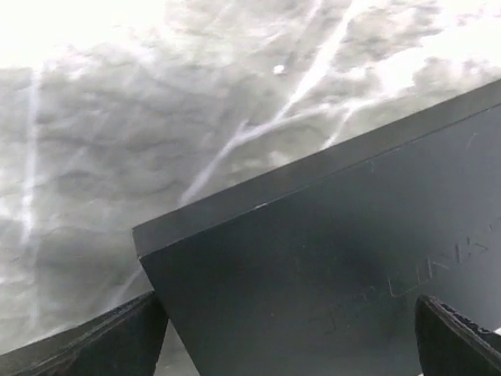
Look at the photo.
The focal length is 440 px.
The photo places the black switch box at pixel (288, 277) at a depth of fourteen centimetres.
